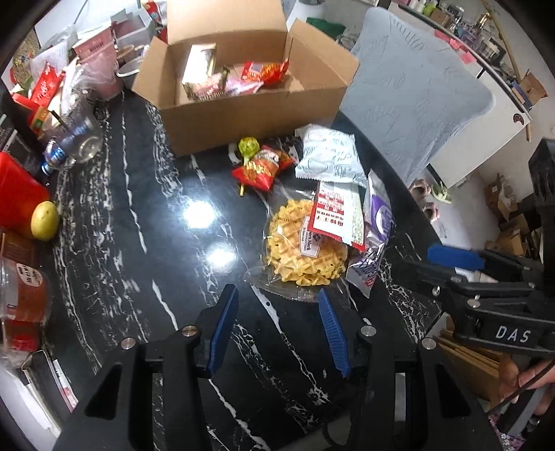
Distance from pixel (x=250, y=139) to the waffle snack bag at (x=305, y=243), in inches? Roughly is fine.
about 6 in
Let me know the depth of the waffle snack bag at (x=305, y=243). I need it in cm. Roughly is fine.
about 20 cm
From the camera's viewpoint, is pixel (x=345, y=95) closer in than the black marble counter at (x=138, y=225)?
nope
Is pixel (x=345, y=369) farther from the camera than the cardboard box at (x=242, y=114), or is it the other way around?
the cardboard box at (x=242, y=114)
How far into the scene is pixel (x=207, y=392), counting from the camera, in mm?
about 169 mm
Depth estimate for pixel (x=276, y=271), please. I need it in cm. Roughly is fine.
about 21 cm
